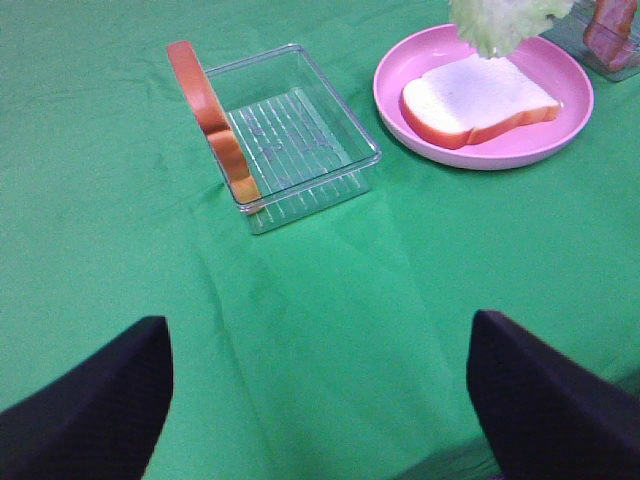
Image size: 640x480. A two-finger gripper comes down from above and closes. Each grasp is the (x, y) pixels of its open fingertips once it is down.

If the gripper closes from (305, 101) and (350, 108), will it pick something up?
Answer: No

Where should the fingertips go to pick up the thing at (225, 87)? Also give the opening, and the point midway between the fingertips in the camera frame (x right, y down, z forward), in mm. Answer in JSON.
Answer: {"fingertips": [[316, 133], [353, 104]], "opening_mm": 55, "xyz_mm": [17, -100, 492]}

